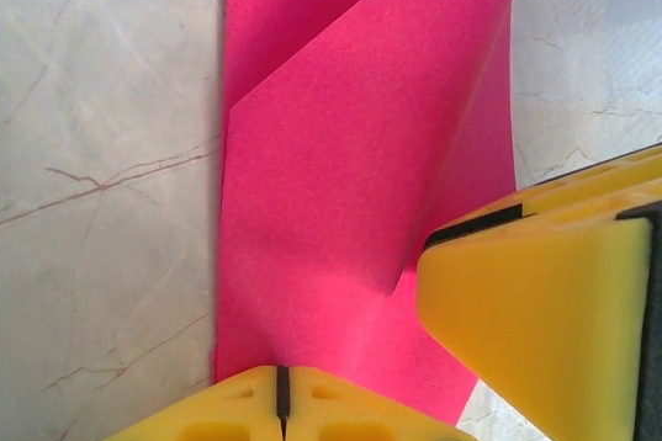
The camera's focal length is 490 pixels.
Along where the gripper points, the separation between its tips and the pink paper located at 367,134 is 3.0 centimeters.
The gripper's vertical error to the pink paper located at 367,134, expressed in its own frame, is 4.2 centimeters up.
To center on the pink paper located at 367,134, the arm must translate right.
